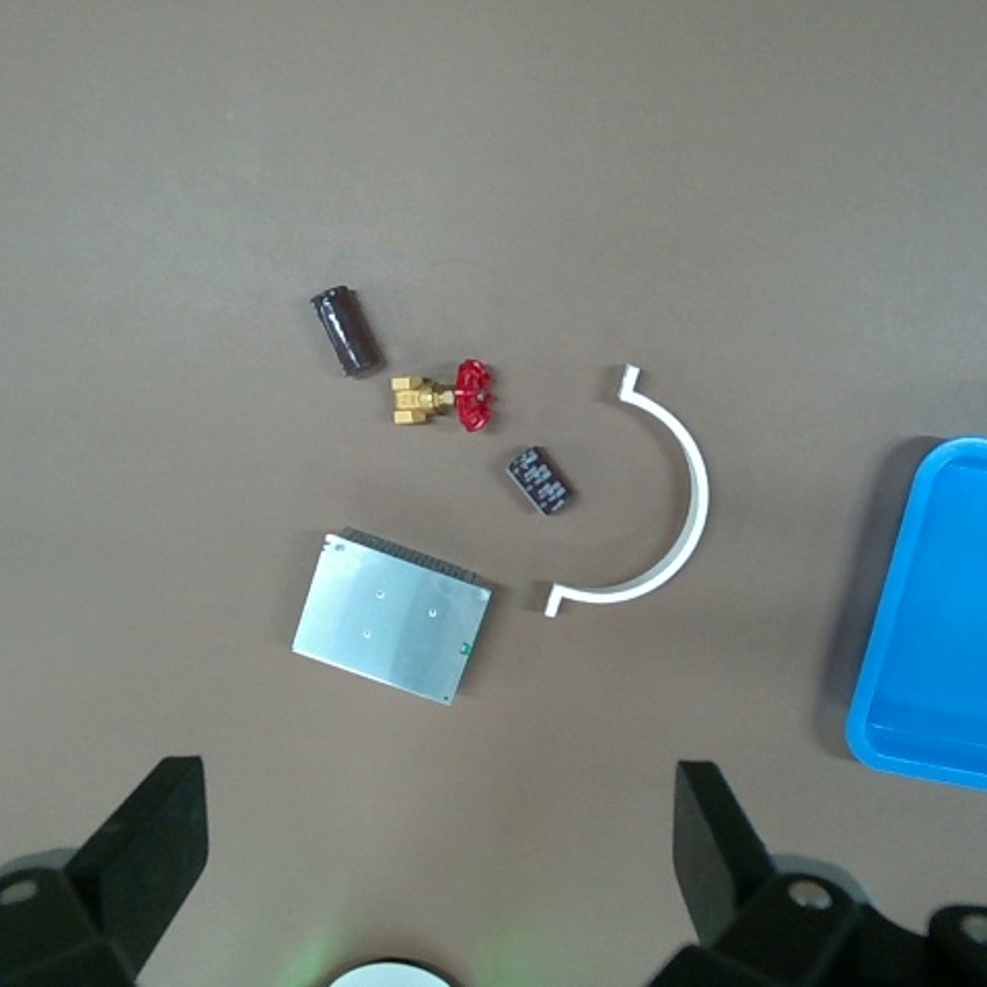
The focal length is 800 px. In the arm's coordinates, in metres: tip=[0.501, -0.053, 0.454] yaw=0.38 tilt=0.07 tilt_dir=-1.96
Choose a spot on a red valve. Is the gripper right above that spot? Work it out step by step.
Red valve: at (471, 379)
Spot straight below the gripper: (504, 501)
Gap right in the image: about -0.020 m
Gap up in the image: about 0.094 m
Image right, in the arm's axes = (cos(yaw), sin(yaw)) = (cos(0.38), sin(0.38)) = (0.929, 0.371)
Image up, in the arm's axes = (-sin(yaw), cos(yaw)) = (-0.371, 0.929)
Move = gap right * image right + gap up * image up = -0.020 * (0.929, 0.371) + 0.094 * (-0.371, 0.929) = (-0.053, 0.080) m
New position = tip + move = (0.501, -0.053) + (-0.053, 0.080) = (0.448, 0.027) m
Length of the move = sqrt((-0.053)^2 + 0.080^2) = 0.096 m
Lined up (within 0.02 m)? 0.096 >= 0.02, so no
